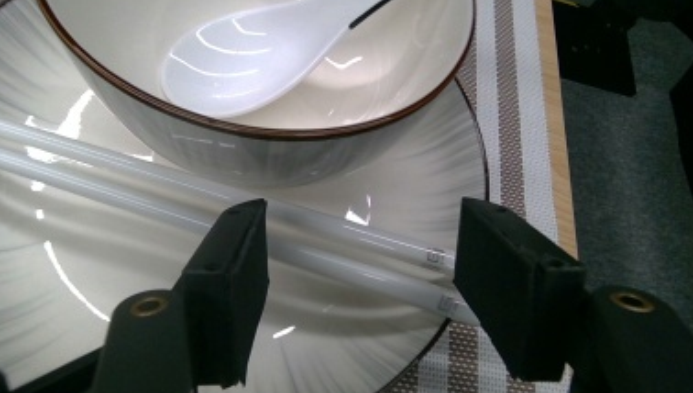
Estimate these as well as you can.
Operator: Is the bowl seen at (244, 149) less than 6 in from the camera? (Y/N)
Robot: Y
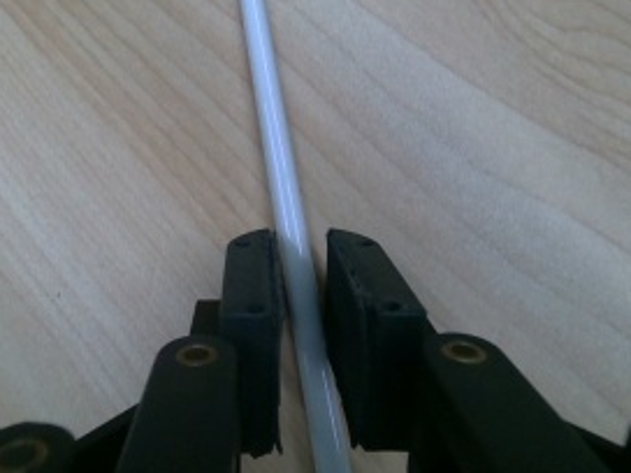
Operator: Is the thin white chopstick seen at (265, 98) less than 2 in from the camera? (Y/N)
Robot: N
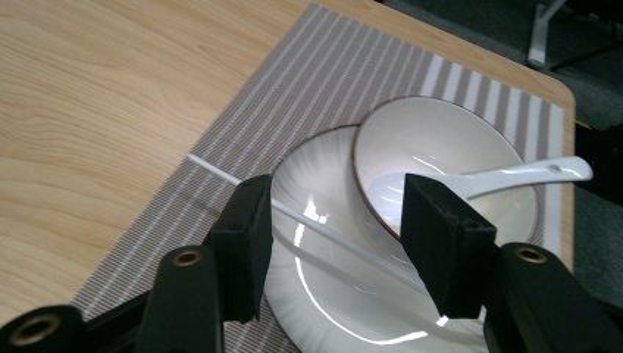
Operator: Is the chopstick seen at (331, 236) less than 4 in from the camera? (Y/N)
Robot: N
